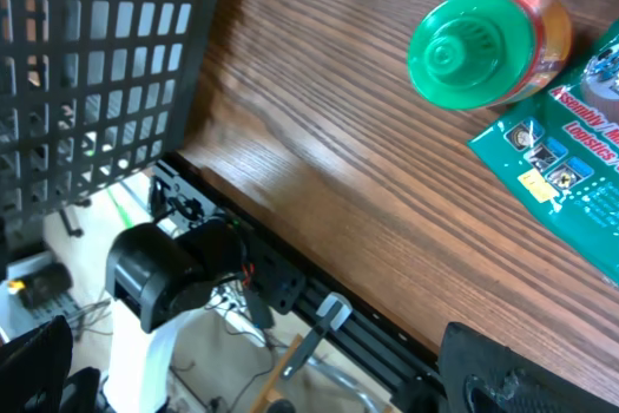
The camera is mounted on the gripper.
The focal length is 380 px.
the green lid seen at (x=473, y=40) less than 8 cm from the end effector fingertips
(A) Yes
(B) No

(B)

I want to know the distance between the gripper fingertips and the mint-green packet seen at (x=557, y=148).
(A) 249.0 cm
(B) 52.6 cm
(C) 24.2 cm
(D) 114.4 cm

(C)

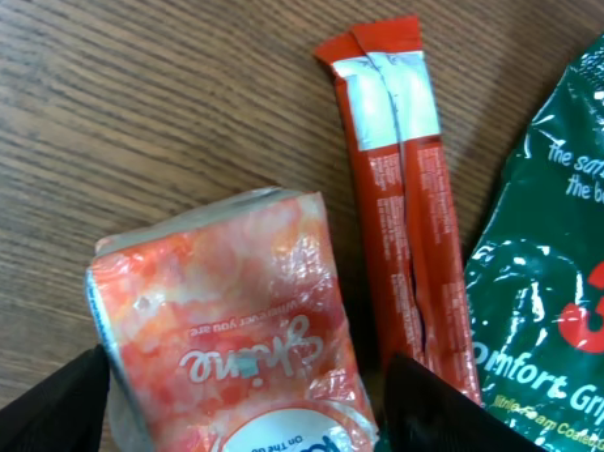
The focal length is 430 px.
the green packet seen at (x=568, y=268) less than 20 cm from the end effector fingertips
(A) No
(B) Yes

(B)

